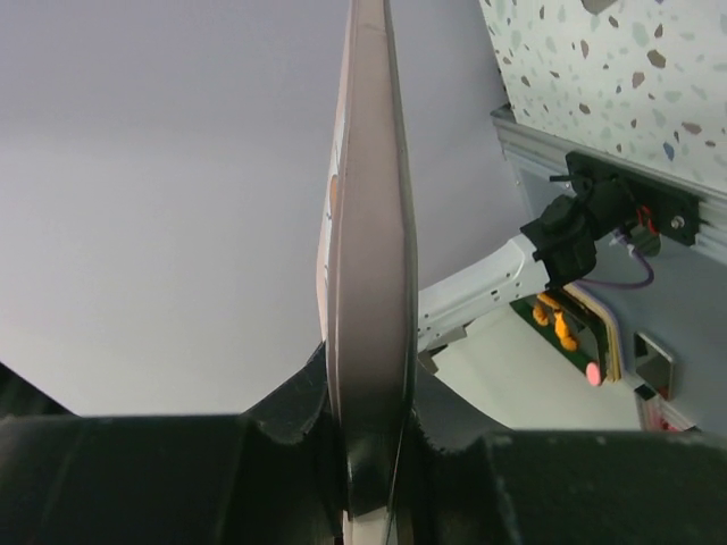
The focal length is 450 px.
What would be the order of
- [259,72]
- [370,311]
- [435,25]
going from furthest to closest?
1. [435,25]
2. [259,72]
3. [370,311]

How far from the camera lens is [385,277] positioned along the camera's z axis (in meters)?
0.08

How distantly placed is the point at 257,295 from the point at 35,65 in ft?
1.46

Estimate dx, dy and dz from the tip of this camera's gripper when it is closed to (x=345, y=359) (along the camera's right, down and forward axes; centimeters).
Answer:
(-0.3, -0.3, -6.9)

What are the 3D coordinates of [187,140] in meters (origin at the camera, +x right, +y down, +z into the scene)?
(-0.267, -0.201, 0.642)

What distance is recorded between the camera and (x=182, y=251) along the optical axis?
722 mm

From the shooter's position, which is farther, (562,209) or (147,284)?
(147,284)

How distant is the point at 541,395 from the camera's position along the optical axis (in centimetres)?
250.6

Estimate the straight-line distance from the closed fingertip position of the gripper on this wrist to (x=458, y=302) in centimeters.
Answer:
40.9

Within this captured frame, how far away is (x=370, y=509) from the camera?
0.09 meters

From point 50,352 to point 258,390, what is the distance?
366mm

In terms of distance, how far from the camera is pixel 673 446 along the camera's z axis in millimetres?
32

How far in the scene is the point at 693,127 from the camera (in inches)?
16.47

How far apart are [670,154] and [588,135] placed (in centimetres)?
12.4

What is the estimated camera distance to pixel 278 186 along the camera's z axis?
0.72 m

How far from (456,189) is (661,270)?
0.36m

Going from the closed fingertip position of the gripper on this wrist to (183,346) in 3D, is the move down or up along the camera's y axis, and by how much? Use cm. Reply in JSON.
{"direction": "down", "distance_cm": 10.5}

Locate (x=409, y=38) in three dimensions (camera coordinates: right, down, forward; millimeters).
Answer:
(55, -363, 667)

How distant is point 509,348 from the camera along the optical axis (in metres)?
2.81

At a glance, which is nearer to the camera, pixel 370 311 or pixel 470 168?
pixel 370 311

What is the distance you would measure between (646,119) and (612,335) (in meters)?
0.44

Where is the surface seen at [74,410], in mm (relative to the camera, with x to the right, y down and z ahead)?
(-541, 238, 801)

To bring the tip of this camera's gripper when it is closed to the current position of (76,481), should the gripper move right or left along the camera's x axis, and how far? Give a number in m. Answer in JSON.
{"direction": "left", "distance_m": 0.019}

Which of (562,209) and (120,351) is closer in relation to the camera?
(562,209)

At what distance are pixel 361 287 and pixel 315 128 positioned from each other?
660 mm

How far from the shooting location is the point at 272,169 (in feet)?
2.30

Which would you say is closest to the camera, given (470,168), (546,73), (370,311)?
(370,311)
